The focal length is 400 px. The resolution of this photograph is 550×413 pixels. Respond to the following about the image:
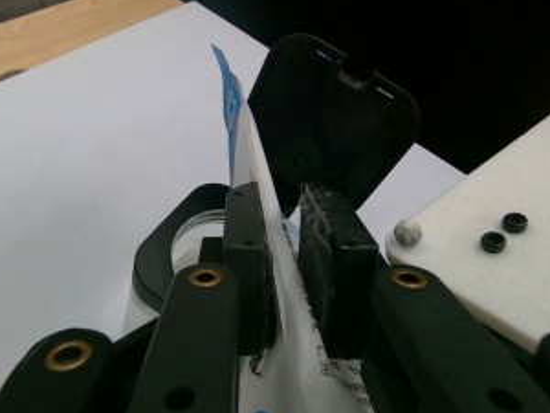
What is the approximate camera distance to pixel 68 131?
0.294m

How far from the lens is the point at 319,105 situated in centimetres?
17.8

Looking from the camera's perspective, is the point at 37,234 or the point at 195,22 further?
the point at 195,22

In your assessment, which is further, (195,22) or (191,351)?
(195,22)

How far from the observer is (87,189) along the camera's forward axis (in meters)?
0.270

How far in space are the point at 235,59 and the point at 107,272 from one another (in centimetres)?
27.6

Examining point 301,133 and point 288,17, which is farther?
point 288,17

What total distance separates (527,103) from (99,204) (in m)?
0.480

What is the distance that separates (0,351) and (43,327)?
0.073 feet

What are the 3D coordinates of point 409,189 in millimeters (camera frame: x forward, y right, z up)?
(393, 128, 16)

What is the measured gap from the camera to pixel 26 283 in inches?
8.65

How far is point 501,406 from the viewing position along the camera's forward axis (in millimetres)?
52

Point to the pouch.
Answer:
(270, 239)

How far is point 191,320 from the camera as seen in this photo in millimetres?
62

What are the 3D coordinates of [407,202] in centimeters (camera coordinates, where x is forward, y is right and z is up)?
(38.0, 12.2, 0.3)

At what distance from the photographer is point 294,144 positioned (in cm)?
19.2

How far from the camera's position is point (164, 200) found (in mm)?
288

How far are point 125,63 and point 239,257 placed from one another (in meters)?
0.345
